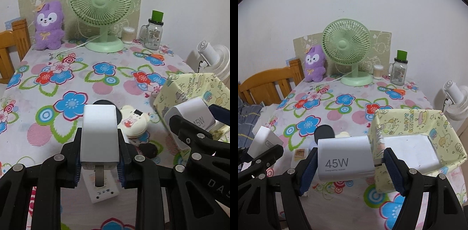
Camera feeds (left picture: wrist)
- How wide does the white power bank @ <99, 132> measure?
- 0.025 m
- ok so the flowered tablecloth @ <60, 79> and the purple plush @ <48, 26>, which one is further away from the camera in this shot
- the purple plush
